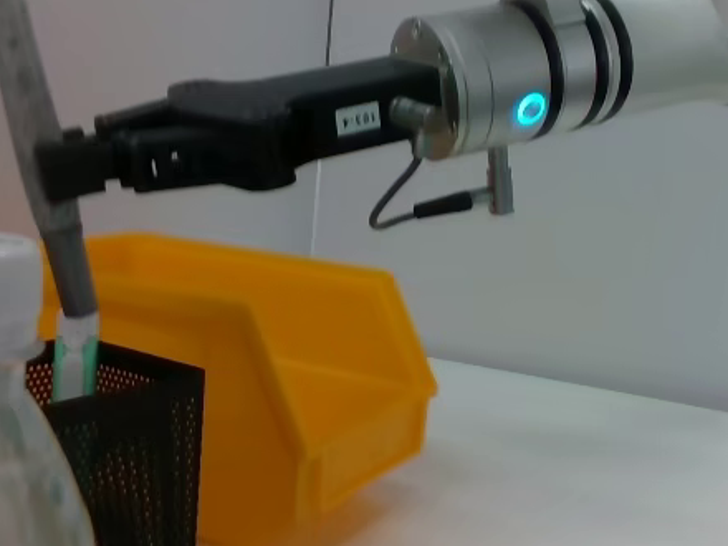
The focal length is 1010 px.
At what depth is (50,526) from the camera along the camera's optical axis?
0.176 m

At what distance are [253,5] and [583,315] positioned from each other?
1.202 ft

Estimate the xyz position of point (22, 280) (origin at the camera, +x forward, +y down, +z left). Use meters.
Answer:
(0.170, 0.001, 0.056)

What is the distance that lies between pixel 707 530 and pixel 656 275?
310 mm

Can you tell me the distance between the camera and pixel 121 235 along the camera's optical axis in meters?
0.618

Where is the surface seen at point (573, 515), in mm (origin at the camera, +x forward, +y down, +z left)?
(546, 132, -113)

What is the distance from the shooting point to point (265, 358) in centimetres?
43.7

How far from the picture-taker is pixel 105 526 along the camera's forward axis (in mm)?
337

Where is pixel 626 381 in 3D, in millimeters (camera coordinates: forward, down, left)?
(831, 90, -218)

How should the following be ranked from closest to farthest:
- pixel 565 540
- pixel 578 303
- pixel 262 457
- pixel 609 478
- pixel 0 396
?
pixel 0 396 → pixel 262 457 → pixel 565 540 → pixel 609 478 → pixel 578 303

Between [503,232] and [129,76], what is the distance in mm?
343

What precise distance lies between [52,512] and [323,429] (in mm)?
384

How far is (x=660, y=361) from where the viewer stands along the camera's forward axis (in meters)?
0.819

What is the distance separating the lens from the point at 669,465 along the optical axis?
64.3 centimetres

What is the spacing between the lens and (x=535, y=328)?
855mm

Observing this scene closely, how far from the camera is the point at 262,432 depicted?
443 mm

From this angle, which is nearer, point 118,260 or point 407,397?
point 407,397

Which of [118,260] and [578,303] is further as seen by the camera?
[578,303]

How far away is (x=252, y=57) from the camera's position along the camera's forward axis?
79.4 cm

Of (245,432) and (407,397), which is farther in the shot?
(407,397)

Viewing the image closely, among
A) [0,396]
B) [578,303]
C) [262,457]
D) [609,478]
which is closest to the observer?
[0,396]

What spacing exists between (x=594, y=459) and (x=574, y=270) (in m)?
0.229

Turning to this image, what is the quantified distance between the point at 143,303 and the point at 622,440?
1.209 feet
